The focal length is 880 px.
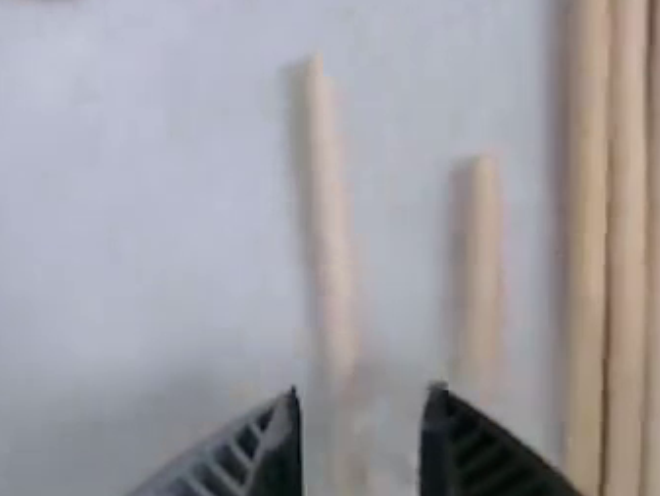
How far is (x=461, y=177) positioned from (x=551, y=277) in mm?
23

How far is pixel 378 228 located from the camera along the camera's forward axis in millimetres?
155

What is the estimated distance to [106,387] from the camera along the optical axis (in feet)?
0.548

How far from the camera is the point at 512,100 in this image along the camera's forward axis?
0.494 ft

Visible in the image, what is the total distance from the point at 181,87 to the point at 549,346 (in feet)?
0.259

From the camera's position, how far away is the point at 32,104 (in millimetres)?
163

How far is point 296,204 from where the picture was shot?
15.6cm

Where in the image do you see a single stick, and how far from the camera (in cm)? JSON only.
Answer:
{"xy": [331, 263], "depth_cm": 15.7}

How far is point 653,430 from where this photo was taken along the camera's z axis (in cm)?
14.8

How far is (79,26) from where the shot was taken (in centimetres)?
16.0

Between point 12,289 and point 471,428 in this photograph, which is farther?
point 12,289

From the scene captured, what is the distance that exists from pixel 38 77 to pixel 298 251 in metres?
0.057

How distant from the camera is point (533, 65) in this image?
0.491ft

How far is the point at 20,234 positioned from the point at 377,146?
2.70 inches

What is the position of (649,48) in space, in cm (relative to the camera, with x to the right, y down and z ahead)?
(5.4, -3.4, 14.8)

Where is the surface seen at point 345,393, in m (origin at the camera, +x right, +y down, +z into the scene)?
(0.003, 0.026, 0.159)
